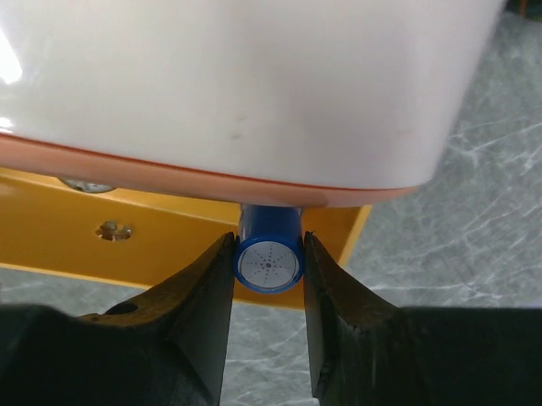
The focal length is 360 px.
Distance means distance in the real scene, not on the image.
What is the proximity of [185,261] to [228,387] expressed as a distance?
3.57 inches

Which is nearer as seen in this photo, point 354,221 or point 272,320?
point 354,221

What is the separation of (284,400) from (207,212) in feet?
1.210

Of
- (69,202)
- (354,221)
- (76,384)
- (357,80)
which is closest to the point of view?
(76,384)

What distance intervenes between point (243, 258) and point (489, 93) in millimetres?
319

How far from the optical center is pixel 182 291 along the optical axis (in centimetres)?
8.7

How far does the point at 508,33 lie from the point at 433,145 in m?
0.309

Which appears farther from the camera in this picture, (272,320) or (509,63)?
(272,320)

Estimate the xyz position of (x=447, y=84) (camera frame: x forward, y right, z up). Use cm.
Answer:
(7.6, 3.8, 2.6)

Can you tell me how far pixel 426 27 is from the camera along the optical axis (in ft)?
0.203

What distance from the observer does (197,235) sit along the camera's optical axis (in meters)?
0.203

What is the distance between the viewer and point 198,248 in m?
0.195

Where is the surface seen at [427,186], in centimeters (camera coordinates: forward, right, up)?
(36.3, 15.9, 1.7)

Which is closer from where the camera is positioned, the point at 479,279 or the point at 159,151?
the point at 159,151

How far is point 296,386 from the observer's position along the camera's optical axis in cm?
46.4

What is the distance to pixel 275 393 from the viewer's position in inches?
18.31

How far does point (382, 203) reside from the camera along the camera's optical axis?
365 mm

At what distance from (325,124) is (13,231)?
0.158 metres

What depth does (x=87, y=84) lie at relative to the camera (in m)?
0.048

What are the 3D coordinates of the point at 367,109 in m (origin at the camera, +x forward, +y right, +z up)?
(0.064, 0.017, 0.017)

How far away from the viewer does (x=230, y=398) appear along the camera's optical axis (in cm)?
45.6

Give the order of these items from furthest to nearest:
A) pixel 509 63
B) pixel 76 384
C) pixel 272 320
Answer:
pixel 272 320 > pixel 509 63 > pixel 76 384

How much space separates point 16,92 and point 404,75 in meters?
0.060
